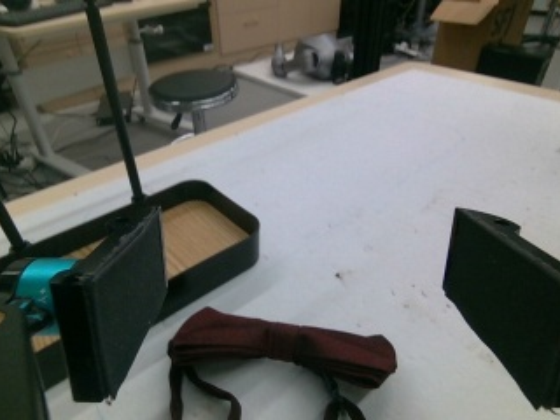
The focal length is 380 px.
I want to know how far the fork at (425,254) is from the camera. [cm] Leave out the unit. No fork visible.
Depth to the black tray at (202,237), please. [cm] Leave out the unit. 30.0
